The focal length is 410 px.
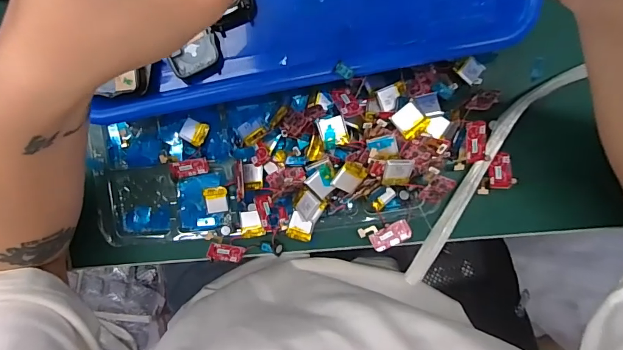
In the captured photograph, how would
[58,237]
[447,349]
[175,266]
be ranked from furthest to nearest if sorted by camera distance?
[175,266] → [447,349] → [58,237]

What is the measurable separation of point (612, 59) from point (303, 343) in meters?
0.226

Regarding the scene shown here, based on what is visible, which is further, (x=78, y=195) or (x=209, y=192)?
(x=209, y=192)

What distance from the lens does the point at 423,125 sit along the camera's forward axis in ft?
0.948

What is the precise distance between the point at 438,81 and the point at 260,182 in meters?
0.146

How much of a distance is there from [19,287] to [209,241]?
0.421 ft

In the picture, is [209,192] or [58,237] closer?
[58,237]

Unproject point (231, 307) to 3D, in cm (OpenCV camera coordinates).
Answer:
(-6.8, 11.3, 33.6)

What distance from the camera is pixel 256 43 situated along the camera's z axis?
310 mm

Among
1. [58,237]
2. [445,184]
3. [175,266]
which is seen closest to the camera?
[58,237]

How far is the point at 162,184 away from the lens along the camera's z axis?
317mm

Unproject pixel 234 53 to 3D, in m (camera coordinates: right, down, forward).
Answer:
(-0.059, -0.090, 0.310)

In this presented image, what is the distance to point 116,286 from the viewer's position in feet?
2.739

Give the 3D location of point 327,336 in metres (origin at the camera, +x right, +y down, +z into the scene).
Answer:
(0.011, 0.115, 0.287)

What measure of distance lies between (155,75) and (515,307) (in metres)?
0.415

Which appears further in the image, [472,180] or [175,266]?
[175,266]

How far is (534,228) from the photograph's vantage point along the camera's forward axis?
0.358m

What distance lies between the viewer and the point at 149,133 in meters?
0.316

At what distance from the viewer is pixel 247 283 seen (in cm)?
38.6

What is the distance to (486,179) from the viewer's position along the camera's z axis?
32.4 cm

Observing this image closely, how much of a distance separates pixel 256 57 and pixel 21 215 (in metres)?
0.191

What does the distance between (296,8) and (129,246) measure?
0.729 feet

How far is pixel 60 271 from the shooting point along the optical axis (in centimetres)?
28.0
